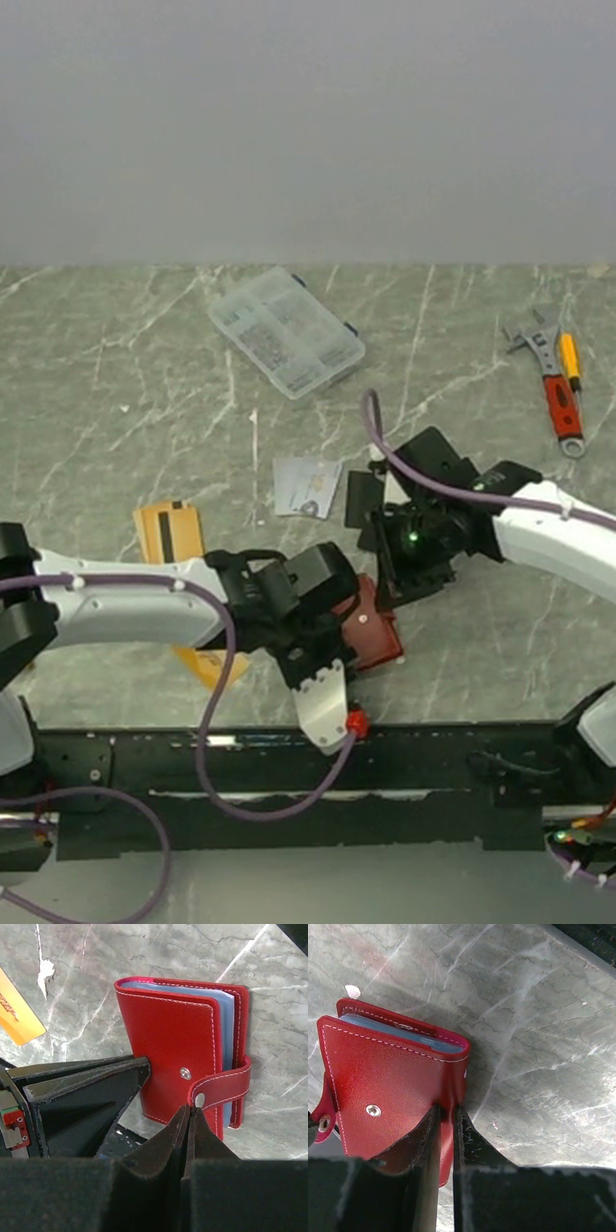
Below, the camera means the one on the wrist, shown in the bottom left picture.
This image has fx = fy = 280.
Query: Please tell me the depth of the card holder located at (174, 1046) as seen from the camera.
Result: 6.7 inches
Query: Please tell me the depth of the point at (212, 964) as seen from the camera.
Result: 5.8 inches
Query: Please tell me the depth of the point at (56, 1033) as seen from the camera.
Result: 9.8 inches
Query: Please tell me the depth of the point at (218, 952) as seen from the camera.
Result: 5.6 inches
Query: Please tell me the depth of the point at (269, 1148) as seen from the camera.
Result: 7.9 inches
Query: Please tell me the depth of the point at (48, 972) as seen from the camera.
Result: 8.4 inches
